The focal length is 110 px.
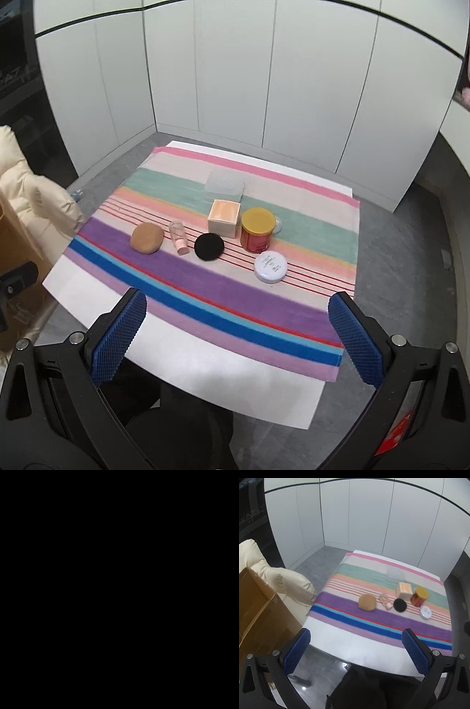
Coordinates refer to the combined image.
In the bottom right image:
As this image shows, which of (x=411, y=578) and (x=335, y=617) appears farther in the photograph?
(x=411, y=578)

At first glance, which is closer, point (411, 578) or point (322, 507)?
point (411, 578)

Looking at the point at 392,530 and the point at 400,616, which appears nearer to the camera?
the point at 400,616

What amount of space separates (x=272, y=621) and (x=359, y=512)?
50.67 inches

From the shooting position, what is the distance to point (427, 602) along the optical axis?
39.0 centimetres

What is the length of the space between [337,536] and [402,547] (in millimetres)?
877

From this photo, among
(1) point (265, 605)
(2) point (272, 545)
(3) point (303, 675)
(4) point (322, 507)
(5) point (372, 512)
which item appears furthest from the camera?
(4) point (322, 507)

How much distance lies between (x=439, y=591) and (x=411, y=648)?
525 mm

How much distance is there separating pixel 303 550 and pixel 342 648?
4.401 feet

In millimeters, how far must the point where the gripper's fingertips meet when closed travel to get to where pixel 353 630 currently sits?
203

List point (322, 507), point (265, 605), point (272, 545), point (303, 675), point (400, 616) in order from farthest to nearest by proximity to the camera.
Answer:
point (322, 507) → point (272, 545) → point (303, 675) → point (265, 605) → point (400, 616)

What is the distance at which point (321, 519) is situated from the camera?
1.219 m

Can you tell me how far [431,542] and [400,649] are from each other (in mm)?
1138

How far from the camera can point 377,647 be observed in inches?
11.28

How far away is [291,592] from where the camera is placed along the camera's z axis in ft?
1.328

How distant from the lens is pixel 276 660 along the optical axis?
51mm

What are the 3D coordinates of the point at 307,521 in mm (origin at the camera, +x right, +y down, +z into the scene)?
(-576, -887, 1033)

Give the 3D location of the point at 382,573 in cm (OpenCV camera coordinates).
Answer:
(12.9, -9.5, 48.8)

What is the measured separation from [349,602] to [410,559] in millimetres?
1115

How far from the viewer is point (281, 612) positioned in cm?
21.1

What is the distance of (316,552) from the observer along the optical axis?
1441mm

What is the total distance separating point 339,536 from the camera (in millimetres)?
1357

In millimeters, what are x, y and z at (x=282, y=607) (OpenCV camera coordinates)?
(-167, 32, 211)

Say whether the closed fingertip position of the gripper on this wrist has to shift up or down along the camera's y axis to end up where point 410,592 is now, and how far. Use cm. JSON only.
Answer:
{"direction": "up", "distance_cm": 4.4}

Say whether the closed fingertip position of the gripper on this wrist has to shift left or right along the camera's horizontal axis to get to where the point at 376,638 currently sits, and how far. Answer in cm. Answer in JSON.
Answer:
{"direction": "right", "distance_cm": 6.4}

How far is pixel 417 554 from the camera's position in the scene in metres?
1.047

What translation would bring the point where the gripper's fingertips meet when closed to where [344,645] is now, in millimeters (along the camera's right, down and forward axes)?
(-31, 111, 160)
